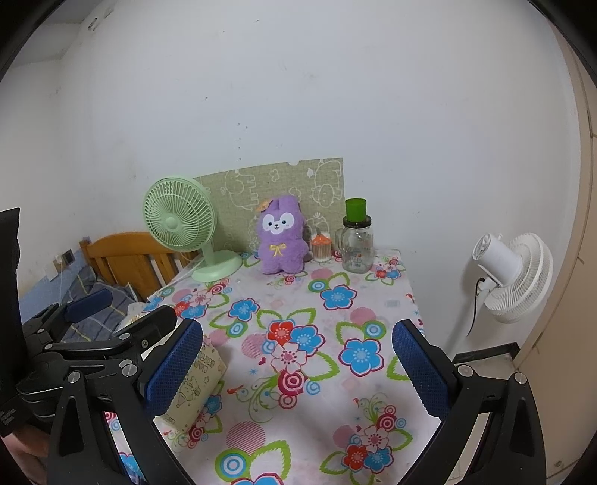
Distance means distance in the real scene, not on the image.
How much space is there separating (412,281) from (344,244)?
346 mm

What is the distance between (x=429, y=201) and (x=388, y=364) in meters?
0.499

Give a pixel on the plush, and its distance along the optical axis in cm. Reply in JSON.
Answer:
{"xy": [282, 235], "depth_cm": 61.6}

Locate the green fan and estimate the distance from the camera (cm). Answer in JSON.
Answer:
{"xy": [183, 228], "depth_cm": 53.1}

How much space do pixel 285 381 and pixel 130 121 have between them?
1019 millimetres

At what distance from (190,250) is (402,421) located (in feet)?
2.064

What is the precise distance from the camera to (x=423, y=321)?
80.2cm

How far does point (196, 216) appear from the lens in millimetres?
526

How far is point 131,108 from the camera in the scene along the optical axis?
0.589 meters

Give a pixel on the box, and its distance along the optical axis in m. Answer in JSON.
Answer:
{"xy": [194, 388], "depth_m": 0.279}

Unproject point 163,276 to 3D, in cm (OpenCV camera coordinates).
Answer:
(-60.4, 9.4, 91.8)

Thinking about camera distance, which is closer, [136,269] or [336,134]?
[336,134]

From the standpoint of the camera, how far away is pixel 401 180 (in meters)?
0.589

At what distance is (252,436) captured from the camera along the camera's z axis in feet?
0.829

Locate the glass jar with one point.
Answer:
(356,239)

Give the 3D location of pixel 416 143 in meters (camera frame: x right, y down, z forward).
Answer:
(0.337, -0.315, 0.528)

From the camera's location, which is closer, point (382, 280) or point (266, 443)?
point (266, 443)

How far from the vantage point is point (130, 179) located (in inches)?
29.23

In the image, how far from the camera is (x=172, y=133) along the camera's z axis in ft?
2.067

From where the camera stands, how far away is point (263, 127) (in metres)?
0.589
